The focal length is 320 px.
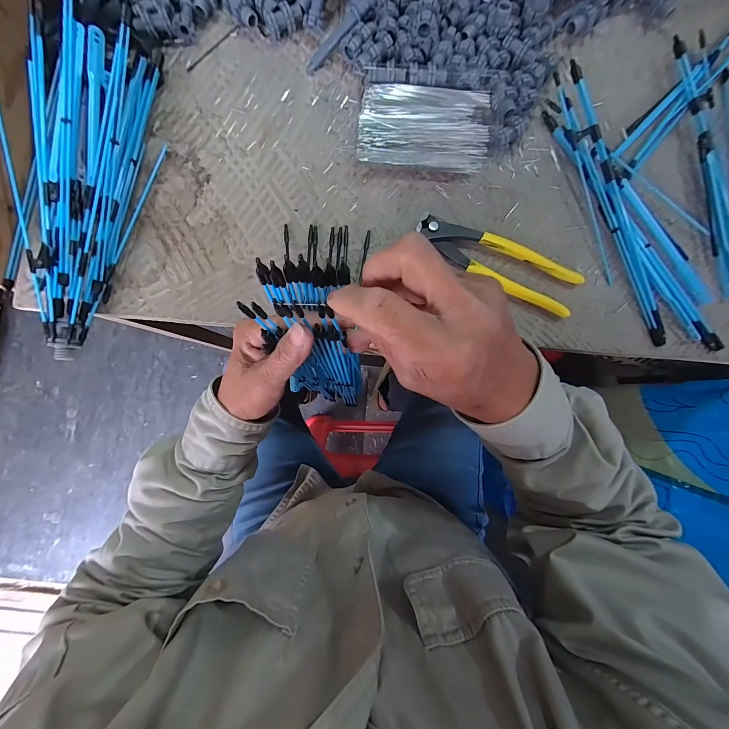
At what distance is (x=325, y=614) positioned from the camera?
21.6 centimetres

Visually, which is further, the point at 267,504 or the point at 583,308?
the point at 267,504

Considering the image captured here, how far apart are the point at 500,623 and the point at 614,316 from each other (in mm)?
284

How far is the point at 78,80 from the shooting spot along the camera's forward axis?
11.40 inches

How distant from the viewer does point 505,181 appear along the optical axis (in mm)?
332

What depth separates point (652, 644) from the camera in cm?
18.2

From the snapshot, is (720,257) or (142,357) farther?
(142,357)

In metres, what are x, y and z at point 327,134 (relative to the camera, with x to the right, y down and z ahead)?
(-0.038, -0.241, 0.338)

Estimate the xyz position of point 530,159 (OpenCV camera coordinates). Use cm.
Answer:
(17.1, -21.1, 33.3)

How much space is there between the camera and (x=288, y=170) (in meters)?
0.34

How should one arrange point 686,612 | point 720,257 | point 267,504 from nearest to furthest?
point 686,612 → point 720,257 → point 267,504

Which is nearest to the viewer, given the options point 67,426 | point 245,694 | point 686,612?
point 245,694

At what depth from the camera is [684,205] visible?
0.33m

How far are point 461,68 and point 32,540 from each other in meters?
1.59

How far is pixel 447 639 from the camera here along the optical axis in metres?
0.20

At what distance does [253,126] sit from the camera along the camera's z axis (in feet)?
1.11

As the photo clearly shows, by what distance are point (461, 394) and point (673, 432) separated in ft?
1.59

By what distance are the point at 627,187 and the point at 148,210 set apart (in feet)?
1.55

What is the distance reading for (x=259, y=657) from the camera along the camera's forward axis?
0.614ft

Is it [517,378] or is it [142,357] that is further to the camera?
[142,357]

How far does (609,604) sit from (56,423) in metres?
1.44

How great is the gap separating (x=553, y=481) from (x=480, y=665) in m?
0.12

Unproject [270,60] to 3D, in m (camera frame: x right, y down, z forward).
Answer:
(-0.101, -0.326, 0.347)
